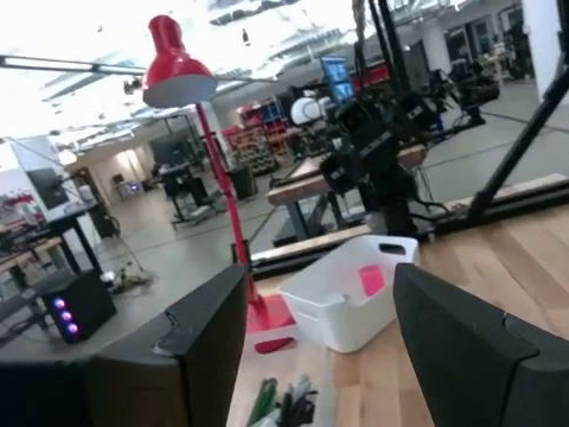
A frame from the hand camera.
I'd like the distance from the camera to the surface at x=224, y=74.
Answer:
~4.75 m.
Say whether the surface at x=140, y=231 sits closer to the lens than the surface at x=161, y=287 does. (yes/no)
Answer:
No.
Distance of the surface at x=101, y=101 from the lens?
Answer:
~4.86 m.
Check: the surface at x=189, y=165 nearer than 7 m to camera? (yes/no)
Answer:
Yes.
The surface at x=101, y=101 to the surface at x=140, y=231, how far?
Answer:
~1.70 m.
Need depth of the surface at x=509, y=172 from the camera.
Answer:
~0.71 m.
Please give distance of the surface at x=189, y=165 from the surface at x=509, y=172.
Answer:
~4.81 m.
